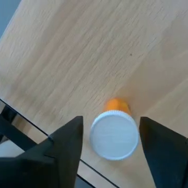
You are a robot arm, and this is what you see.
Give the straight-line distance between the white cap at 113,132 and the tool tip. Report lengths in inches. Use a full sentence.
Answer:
Measured from the fingertips, the white cap at 113,132 is 0.8 inches away.
